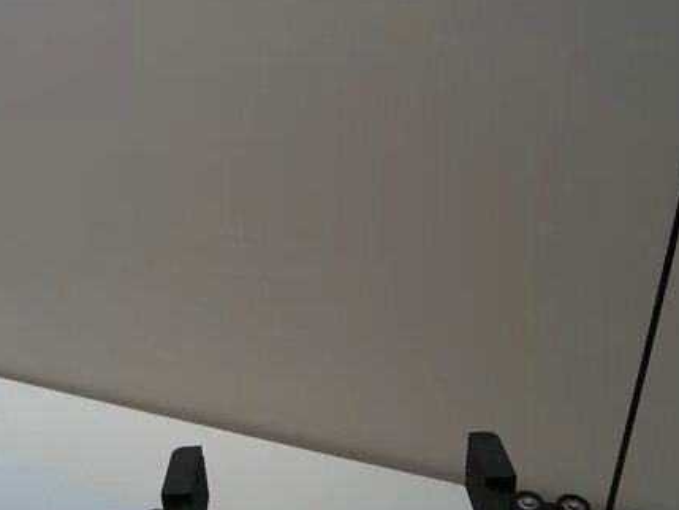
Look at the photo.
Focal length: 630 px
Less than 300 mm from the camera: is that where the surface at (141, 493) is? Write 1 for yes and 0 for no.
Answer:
0
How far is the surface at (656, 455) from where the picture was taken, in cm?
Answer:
38.3
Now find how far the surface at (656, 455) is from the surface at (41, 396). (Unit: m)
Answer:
0.471
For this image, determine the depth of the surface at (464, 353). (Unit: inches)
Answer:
16.2
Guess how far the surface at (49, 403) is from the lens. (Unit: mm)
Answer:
508
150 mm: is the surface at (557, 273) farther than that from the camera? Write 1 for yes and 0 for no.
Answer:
1
